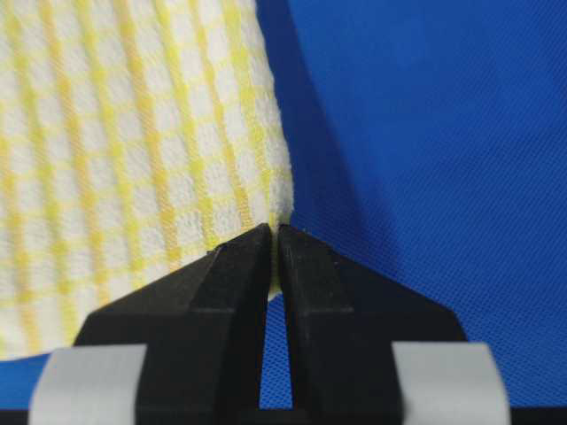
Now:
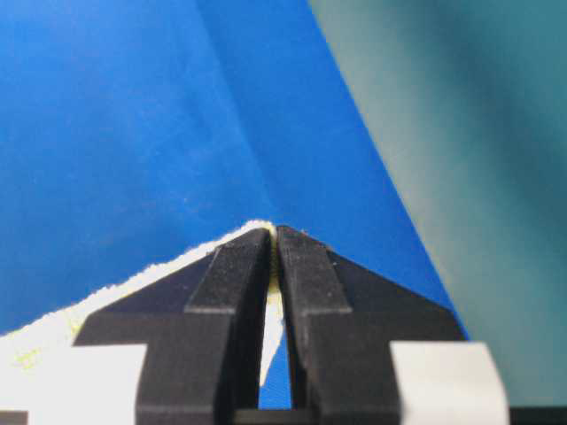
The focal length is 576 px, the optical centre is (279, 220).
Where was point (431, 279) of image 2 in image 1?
out of view
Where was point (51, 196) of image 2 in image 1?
out of view
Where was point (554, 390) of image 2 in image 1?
out of view
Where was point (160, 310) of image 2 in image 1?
on the gripper
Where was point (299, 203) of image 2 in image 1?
out of view
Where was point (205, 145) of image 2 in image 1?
out of view
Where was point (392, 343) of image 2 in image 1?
on the gripper
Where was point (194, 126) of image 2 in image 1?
out of view
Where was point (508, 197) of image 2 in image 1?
out of view
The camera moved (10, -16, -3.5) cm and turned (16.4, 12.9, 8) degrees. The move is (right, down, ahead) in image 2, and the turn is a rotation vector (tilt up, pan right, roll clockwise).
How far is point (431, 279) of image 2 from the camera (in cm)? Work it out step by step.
Match in image 1: out of view, so can't triangulate
Estimated depth: about 32.6 cm
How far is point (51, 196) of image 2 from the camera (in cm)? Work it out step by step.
Match in image 1: out of view, so can't triangulate
Estimated depth: about 31.9 cm
